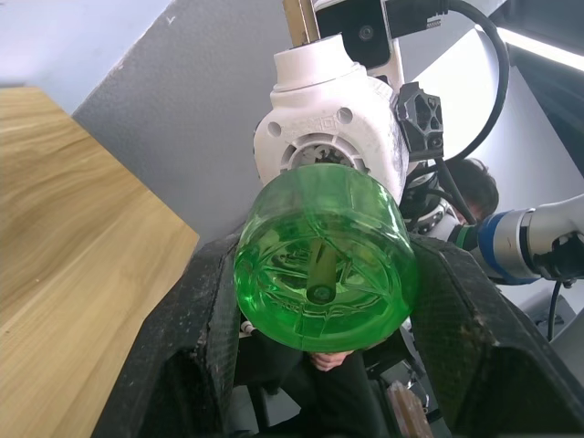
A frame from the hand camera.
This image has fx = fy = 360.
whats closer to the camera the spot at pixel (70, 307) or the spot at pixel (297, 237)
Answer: The spot at pixel (297, 237).
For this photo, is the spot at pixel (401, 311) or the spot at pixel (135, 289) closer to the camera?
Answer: The spot at pixel (401, 311).
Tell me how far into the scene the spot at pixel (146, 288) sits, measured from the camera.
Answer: 37.4 cm.
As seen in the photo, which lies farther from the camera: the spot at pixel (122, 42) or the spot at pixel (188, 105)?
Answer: The spot at pixel (188, 105).
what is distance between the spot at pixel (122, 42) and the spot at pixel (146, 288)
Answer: 46.2 cm.
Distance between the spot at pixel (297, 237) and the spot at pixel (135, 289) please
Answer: 32.5 cm.
